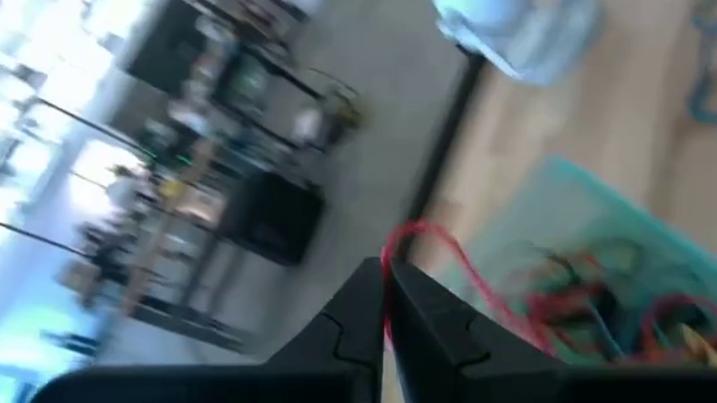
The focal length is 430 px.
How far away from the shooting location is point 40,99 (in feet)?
11.107

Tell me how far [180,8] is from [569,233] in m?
3.262

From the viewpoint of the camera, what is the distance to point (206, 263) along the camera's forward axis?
292.6 centimetres

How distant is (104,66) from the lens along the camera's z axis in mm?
3543

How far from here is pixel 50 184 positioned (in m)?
3.480

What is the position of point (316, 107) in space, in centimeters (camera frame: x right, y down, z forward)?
(-34.7, -76.3, 348.1)

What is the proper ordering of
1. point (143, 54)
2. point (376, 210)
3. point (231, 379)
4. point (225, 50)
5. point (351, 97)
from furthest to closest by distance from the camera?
1. point (351, 97)
2. point (225, 50)
3. point (143, 54)
4. point (376, 210)
5. point (231, 379)

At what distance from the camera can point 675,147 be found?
0.960ft

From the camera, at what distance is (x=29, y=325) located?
357.2cm

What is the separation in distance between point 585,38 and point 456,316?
1.375 ft

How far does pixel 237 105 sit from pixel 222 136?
0.885 feet

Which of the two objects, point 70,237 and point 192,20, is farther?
point 70,237

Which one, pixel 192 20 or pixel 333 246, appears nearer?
pixel 333 246

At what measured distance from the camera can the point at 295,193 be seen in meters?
2.731

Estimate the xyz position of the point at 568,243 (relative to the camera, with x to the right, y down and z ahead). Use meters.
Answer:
(0.155, 0.031, 0.318)

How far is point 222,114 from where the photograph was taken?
3.228 meters

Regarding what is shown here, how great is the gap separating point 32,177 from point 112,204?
3.385 feet

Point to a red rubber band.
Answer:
(466, 267)

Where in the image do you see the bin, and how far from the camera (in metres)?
(635, 246), 0.279 metres
